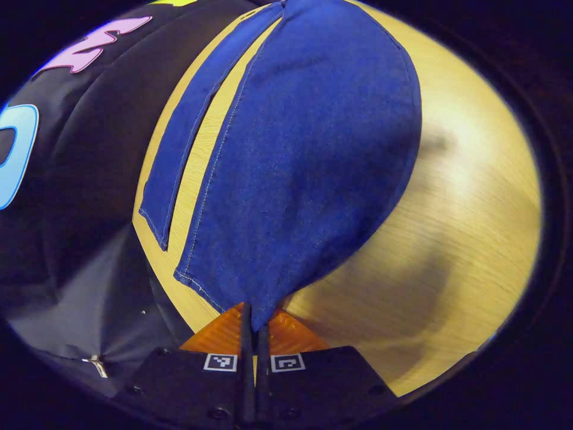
Identify whichever of the spot at pixel [178, 178] and the jeans located at [304, 155] lies farther from the camera. Use a full sentence.
Answer:
In this photo, of the spot at pixel [178, 178] and the jeans located at [304, 155], the more distant one is the spot at pixel [178, 178].
Calculate the distance from the spot at pixel [178, 178] to the spot at pixel [253, 218]. Roughly is fine. Use a full sentence.
Answer:
The spot at pixel [178, 178] and the spot at pixel [253, 218] sit about 18 centimetres from each other.
Tell me the distance from the viewpoint to the spot at pixel [233, 289]. Roughly is fine. Use a full sentence.
Answer:
The camera is separated from the spot at pixel [233, 289] by 15 centimetres.
From the camera's point of view, is the spot at pixel [334, 156] or the spot at pixel [258, 103] farther away? Use a full sentence.
Answer:
Between the spot at pixel [258, 103] and the spot at pixel [334, 156], the greater distance from the camera belongs to the spot at pixel [258, 103].
In this image, is the spot at pixel [109, 240] over 22 centimetres away from the camera?
Answer:
Yep
Which is nearest the camera out of the spot at pixel [253, 218] and the spot at pixel [209, 193]? Use a full sentence.
Answer:
Out of the spot at pixel [253, 218] and the spot at pixel [209, 193], closest to the camera is the spot at pixel [253, 218].
